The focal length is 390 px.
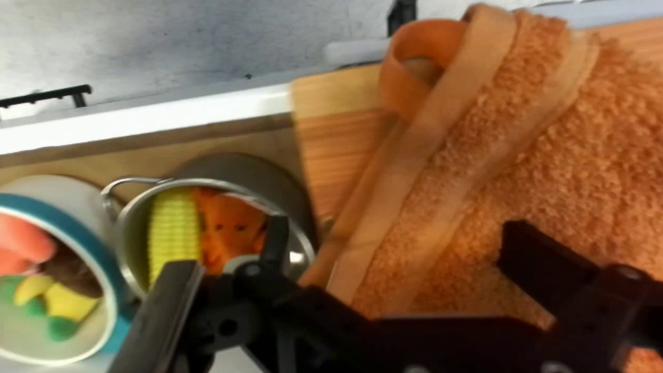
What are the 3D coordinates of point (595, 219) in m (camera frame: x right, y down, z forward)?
(0.098, 0.012, 0.144)

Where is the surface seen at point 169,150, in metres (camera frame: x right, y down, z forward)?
(-0.109, -0.024, 0.260)

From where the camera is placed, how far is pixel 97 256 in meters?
0.23

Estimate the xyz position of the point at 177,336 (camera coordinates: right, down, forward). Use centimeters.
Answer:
(-3.4, 3.4, 8.6)

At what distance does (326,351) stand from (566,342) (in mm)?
47

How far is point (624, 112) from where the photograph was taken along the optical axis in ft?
0.44

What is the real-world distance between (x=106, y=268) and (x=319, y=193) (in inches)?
6.35

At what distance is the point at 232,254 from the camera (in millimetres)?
253

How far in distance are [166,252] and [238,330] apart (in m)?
0.17

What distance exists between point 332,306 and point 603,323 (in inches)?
2.30

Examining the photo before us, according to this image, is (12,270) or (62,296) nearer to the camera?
(12,270)

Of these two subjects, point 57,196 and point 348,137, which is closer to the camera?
point 348,137

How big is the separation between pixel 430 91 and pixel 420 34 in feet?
0.07

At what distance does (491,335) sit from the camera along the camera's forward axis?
85mm

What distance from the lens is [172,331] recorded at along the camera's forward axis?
8.6 cm

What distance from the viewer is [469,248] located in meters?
0.15

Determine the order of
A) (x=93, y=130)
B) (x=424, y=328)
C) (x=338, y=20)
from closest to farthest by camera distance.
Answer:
1. (x=424, y=328)
2. (x=93, y=130)
3. (x=338, y=20)

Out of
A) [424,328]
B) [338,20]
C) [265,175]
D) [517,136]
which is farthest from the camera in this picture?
[338,20]

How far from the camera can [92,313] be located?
292 millimetres

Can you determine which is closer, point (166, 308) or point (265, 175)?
point (166, 308)

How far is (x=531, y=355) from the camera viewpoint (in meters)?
0.07

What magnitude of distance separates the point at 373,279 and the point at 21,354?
270mm

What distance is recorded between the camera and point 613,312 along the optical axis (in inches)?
3.41
